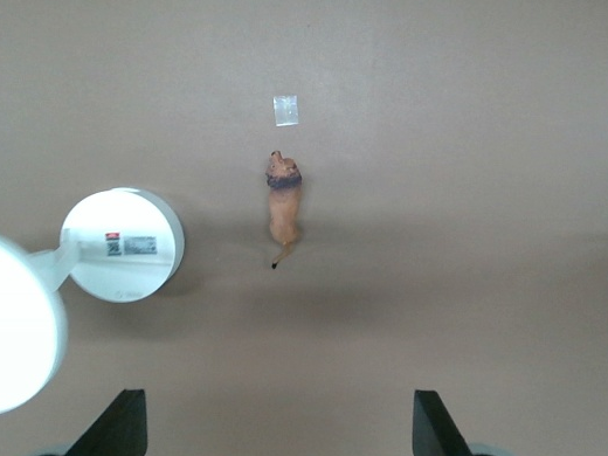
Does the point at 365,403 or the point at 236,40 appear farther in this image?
the point at 365,403

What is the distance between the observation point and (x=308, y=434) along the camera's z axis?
0.541 meters

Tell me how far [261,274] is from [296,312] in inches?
2.35

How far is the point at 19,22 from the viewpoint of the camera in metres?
0.456

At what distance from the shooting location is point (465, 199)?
490mm

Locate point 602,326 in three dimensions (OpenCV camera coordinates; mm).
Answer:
(348, 115, 518)

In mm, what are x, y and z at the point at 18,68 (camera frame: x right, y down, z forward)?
(-292, -163, 464)

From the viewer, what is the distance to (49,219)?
493mm

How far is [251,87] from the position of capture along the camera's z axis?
46.8 cm

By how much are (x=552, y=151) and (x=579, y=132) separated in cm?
3.4

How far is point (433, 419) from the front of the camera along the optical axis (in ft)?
0.418

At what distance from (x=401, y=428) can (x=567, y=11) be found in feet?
1.620

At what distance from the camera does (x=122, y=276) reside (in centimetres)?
47.3

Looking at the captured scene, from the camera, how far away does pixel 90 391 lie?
1.741 ft

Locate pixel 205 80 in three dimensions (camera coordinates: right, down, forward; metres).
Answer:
(-0.102, -0.152, 0.467)

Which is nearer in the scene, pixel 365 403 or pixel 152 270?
pixel 152 270

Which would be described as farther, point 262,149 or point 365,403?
point 365,403

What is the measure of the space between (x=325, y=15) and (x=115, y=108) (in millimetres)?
236

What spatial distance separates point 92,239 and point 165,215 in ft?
0.267

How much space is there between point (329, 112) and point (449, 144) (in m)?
0.132

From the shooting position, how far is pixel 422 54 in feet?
1.518
